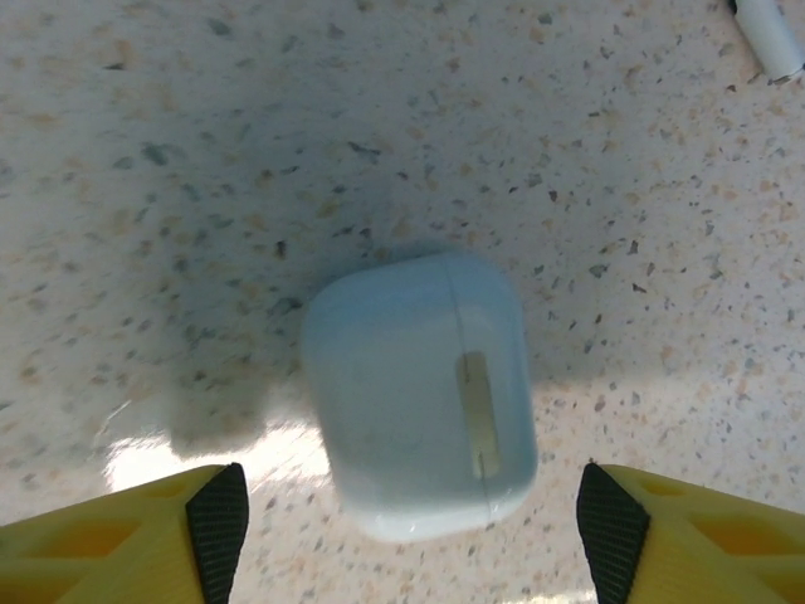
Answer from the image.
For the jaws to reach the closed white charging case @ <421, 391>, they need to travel 0.2 centimeters right, 1.5 centimeters up and 1.0 centimeters forward.
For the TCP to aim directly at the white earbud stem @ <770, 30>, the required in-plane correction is 7.5 centimeters right and 7.9 centimeters up.
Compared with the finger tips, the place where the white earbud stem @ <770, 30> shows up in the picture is higher.
